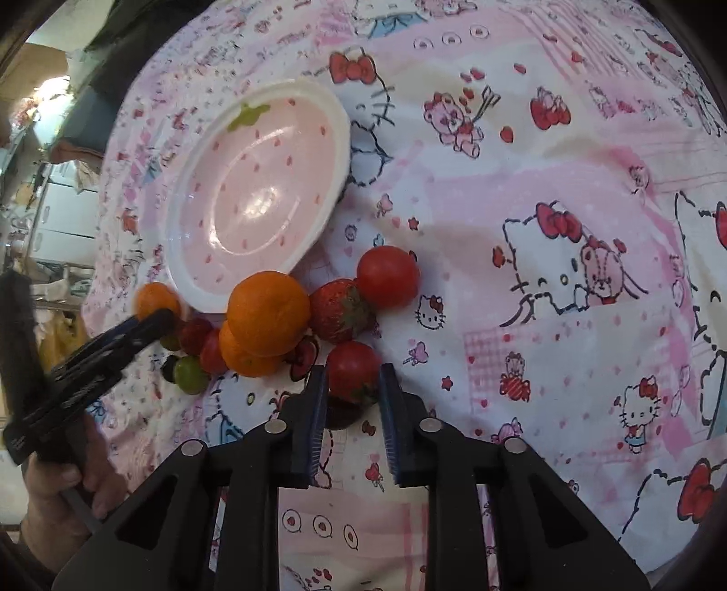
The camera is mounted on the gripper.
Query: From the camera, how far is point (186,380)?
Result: About 19.3 cm
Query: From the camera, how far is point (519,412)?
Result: About 10.0 cm
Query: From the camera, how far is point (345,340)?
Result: About 14.3 cm
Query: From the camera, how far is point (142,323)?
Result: About 15.7 cm
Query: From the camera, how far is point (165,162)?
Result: About 24.6 cm
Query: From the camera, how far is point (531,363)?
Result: About 10.1 cm
